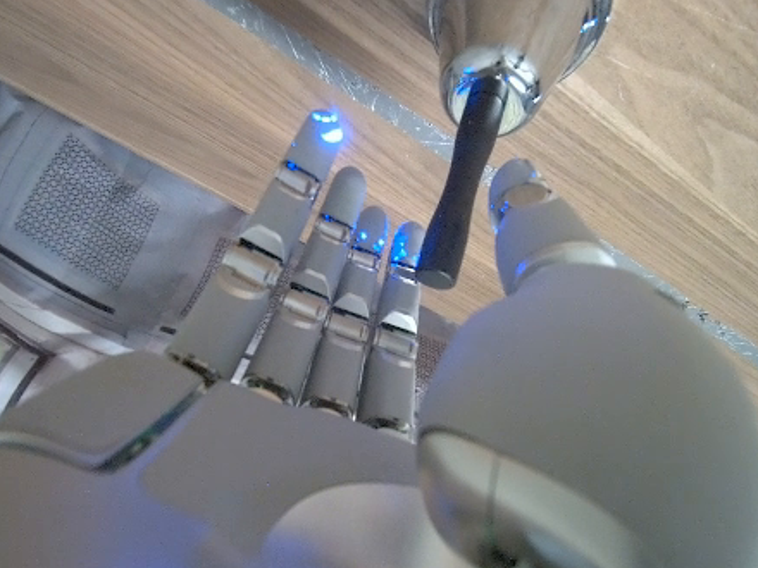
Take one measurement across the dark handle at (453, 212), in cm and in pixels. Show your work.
Real size: about 8.0 cm
Opposite edges: (432, 288), (492, 77)
Apparent size = sqrt((492 - 432)^2 + (288 - 77)^2) = 219 px
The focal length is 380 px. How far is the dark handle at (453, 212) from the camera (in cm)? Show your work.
Depth = focal length * real size / apparent size = 380 * 8.0 / 219 = 13.9 cm
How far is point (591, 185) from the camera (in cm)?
23.9
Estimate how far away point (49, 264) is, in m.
0.386
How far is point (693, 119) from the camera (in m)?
0.182
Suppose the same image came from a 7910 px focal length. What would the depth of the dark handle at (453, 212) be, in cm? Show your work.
Depth = focal length * real size / apparent size = 7910 * 8.0 / 219 = 288.9 cm
